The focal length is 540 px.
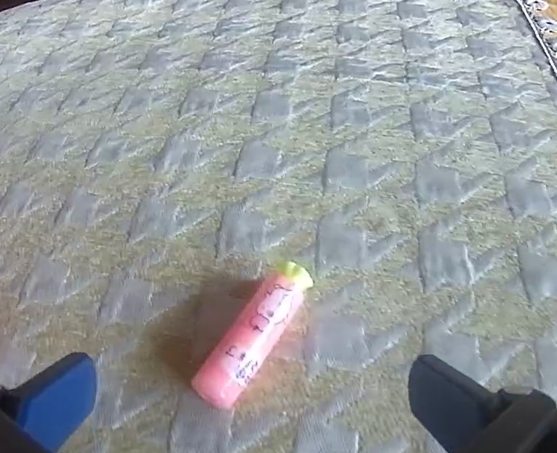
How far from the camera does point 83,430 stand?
17.9 centimetres

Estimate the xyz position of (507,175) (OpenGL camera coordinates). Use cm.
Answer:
(11.1, 2.5, -24.5)

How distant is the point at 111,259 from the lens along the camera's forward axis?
23.4 cm

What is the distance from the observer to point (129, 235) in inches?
9.55

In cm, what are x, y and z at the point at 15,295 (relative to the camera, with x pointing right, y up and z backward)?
(-12.0, -3.1, -22.5)

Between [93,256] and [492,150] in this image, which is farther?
[492,150]

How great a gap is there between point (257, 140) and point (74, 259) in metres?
0.110

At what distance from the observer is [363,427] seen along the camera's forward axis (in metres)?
0.172

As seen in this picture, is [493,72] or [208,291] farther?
[493,72]

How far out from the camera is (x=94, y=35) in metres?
0.384

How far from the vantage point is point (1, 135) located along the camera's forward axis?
0.315 meters

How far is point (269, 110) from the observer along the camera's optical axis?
0.967ft

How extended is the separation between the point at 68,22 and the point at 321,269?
1.036 ft

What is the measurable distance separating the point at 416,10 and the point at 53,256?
29.7cm

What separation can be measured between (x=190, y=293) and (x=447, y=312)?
103mm

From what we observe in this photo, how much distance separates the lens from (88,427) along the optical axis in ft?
0.591

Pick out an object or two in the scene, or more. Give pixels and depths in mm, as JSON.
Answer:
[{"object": "yellow-green cap", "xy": [295, 274], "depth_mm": 202}]

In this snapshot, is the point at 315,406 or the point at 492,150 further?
the point at 492,150
